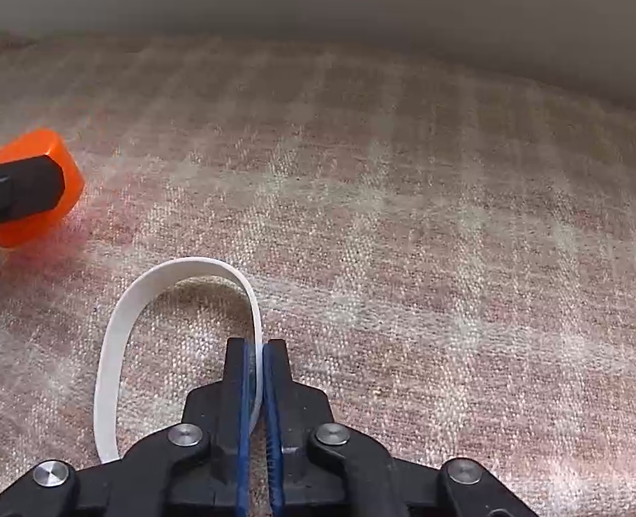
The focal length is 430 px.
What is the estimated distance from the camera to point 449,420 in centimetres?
11.1

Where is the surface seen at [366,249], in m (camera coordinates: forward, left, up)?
(0.145, -0.016, 0.003)

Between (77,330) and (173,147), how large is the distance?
0.093 metres

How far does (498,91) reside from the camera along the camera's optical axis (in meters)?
0.198

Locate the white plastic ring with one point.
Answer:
[132, 311]

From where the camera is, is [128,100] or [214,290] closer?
[214,290]

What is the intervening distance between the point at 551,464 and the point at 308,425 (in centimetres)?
7.5

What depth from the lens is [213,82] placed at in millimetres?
209

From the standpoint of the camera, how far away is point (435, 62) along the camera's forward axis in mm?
214

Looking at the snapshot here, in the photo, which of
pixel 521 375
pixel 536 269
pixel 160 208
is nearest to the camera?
pixel 521 375

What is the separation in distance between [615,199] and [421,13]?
0.138 m

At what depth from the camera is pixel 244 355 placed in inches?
4.30

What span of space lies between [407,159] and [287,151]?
0.049 m

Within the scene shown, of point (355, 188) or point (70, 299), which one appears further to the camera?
point (355, 188)

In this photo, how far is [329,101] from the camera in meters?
0.194

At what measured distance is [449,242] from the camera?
14.5cm

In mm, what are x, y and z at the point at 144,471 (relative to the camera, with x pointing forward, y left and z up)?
(64, 29, -38)

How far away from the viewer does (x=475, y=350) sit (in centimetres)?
12.2
